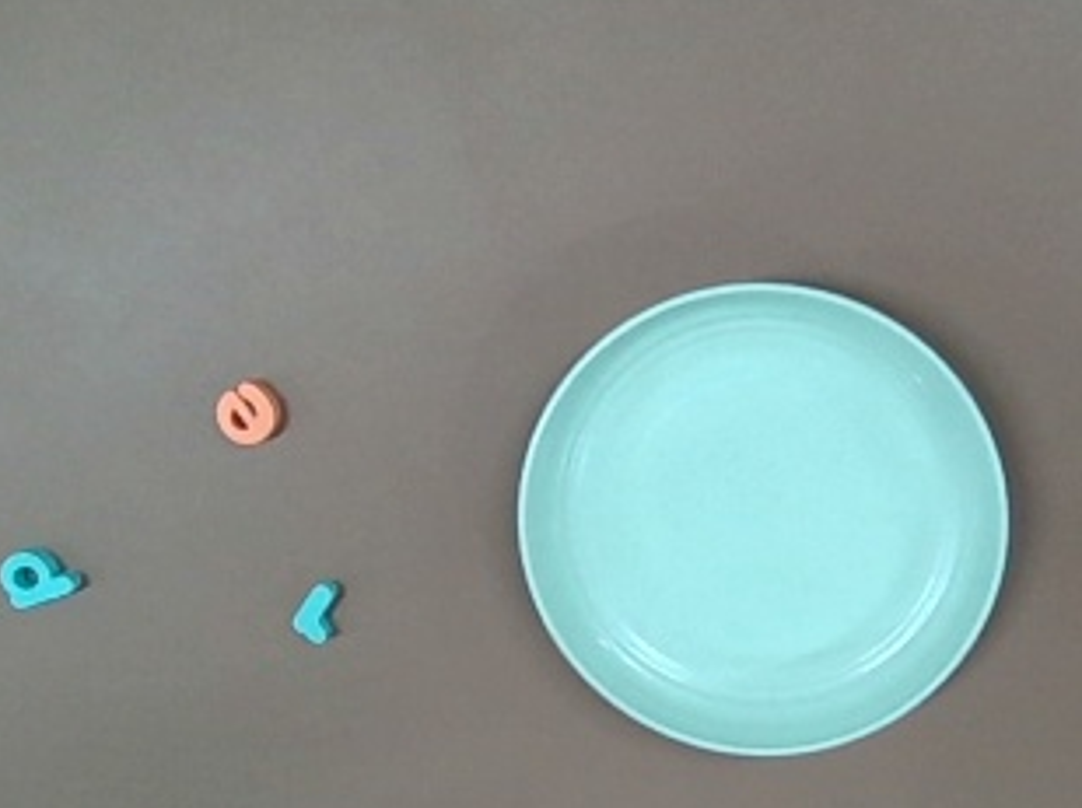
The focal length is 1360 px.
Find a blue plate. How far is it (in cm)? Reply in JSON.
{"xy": [761, 494], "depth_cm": 57.1}
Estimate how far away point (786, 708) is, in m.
0.582
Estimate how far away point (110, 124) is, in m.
0.562
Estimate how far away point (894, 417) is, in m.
0.556
